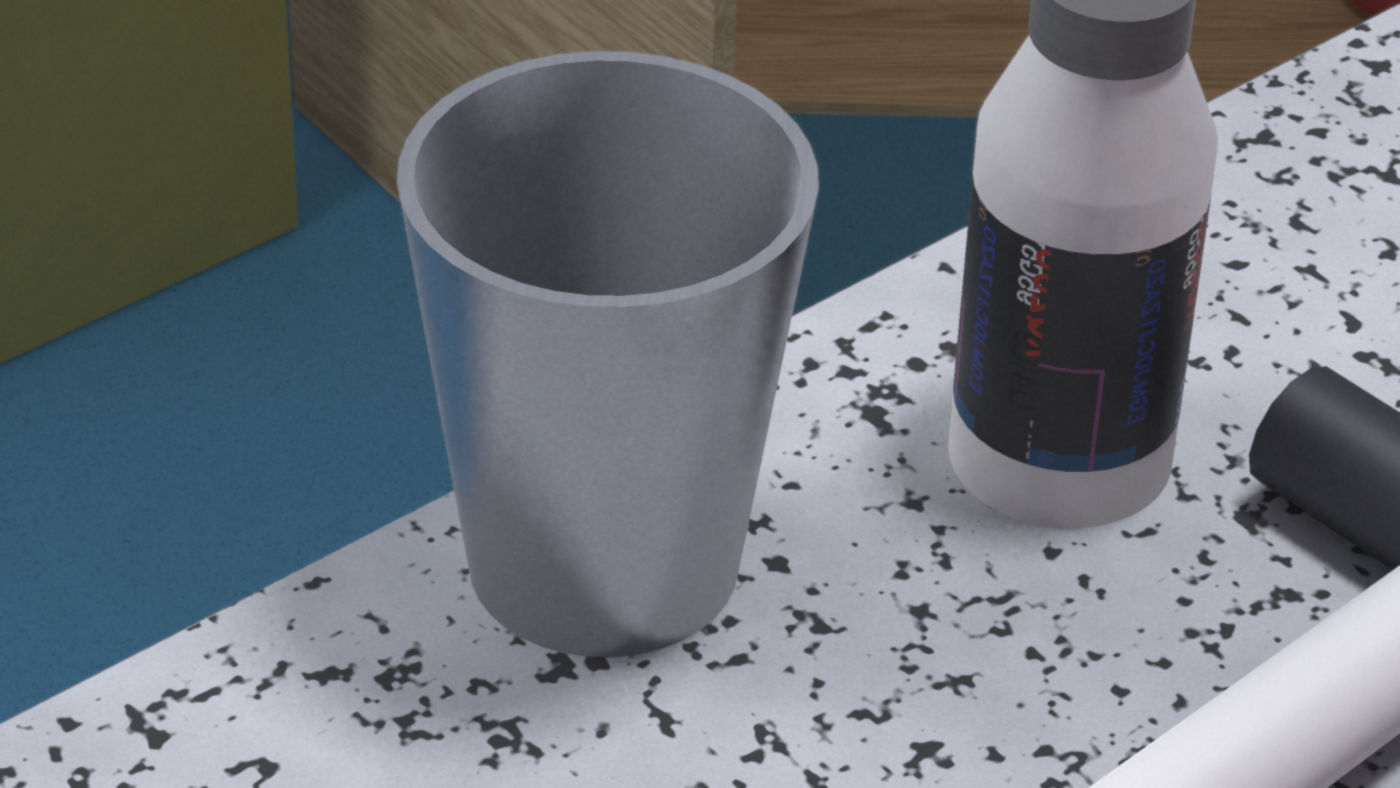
The distance between the lens and the bottle located at (1082, 264) is 27.6 in.
The distance separating the point at (449, 489) and the bottle located at (1082, 264) is roughly 54.7 in.
In the depth comparison of the point at (52, 193) and the point at (490, 85), the closer one is the point at (490, 85).
From the viewpoint of this photo, the cup located at (598, 390) is 26.0 in away.
Measured from the camera, the point at (449, 489) sits behind the point at (507, 266) by 53.5 in.
